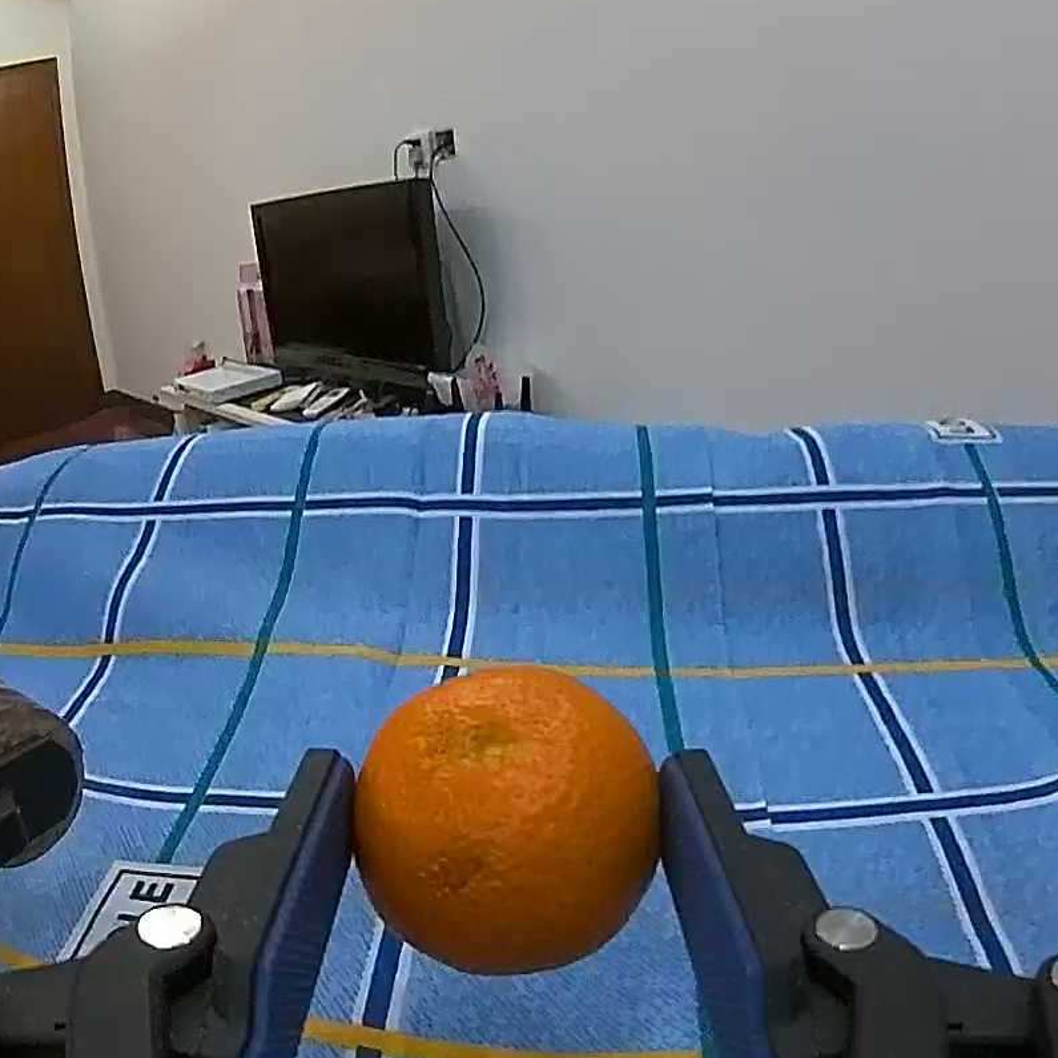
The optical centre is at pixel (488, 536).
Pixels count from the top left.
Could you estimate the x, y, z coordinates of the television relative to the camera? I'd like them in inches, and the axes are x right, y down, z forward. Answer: (-14.2, -26.3, 75.4)
